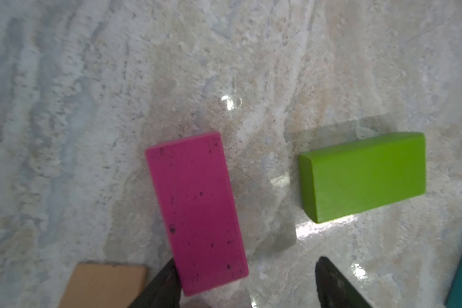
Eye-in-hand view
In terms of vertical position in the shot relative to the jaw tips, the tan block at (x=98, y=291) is further down.
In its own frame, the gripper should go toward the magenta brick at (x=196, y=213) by 2.1 centimetres left and 3.1 centimetres up.
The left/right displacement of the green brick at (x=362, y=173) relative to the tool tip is 5.1 centimetres right.
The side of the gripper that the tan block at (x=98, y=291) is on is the left.
